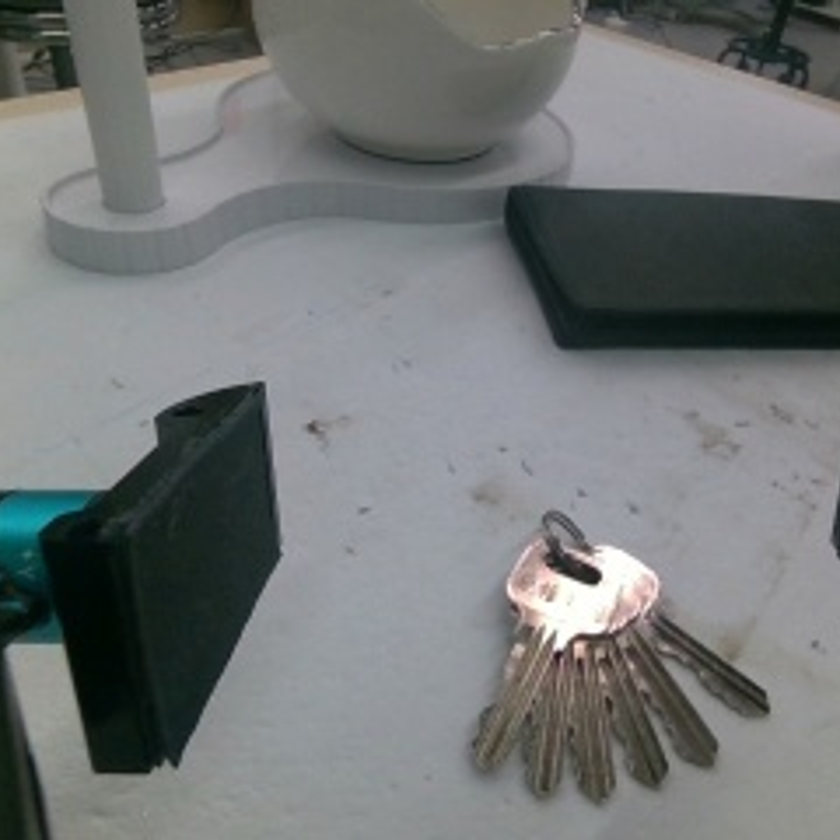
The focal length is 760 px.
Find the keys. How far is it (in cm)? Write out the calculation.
Position in the image: (593, 659)
Endpoints: (515, 639), (717, 758)
Span in the image = sqrt((717 - 515)^2 + (758 - 639)^2) = 234 px
Actual span ≈ 4.7 cm
Distance from the camera = focal length * actual span / span in the image = 760 * 4.7 / 234 = 15.3 cm
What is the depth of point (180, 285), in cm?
25.1
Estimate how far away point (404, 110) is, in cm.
29.2
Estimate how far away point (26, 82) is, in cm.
169.5
